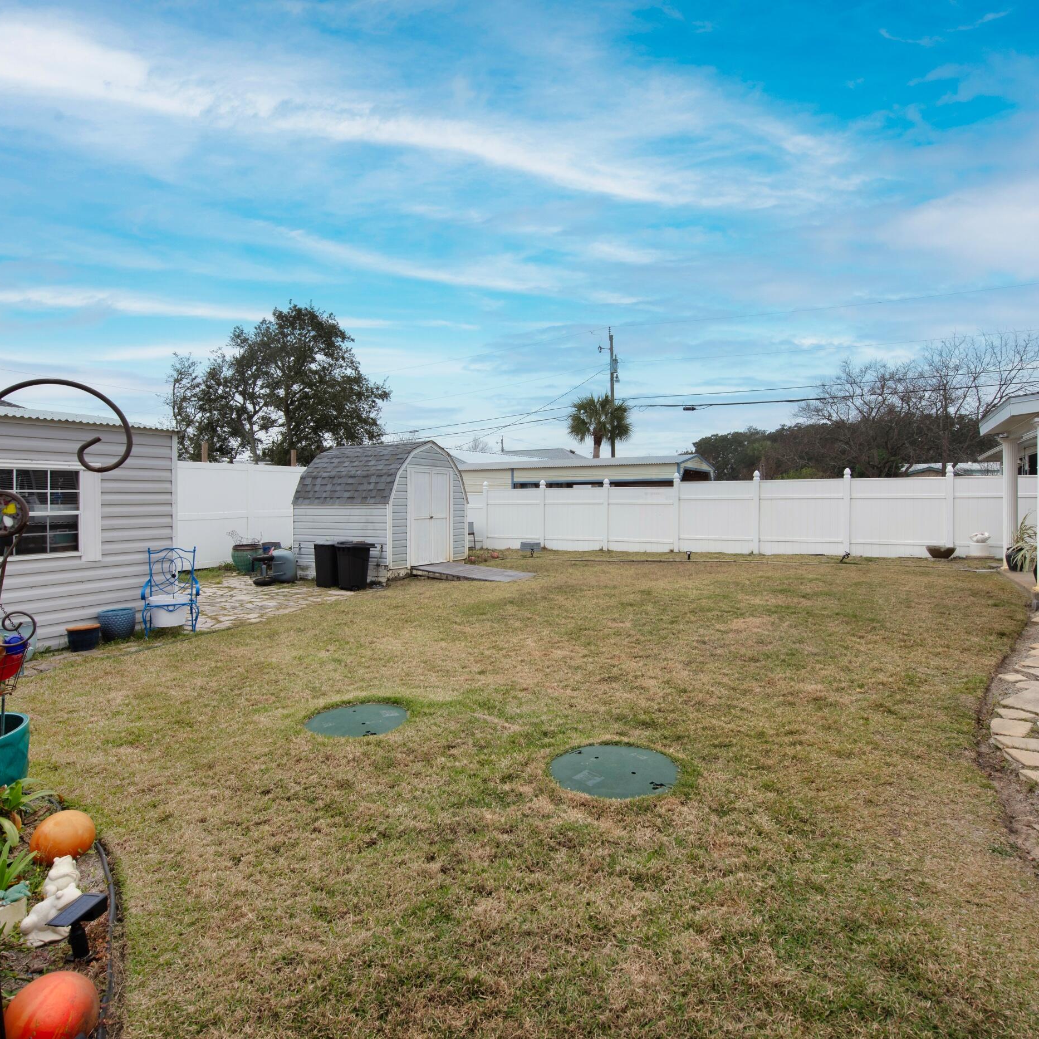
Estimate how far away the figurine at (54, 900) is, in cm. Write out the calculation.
Edges: (74, 860), (29, 945)
Real span ≈ 30.9 cm
Span in the image = sqrt((74 - 29)^2 + (945 - 860)^2) = 96 px
Focal length ≈ 610 px
Distance = focal length * real span / span in the image = 610 * 30.9 / 96 = 196.3 cm
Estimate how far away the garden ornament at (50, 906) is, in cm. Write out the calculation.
Edges: (73, 859), (28, 945)
Real span ≈ 31.1 cm
Span in the image = sqrt((73 - 28)^2 + (945 - 859)^2) = 97 px
Distance = focal length * real span / span in the image = 610 * 31.1 / 97 = 195.6 cm
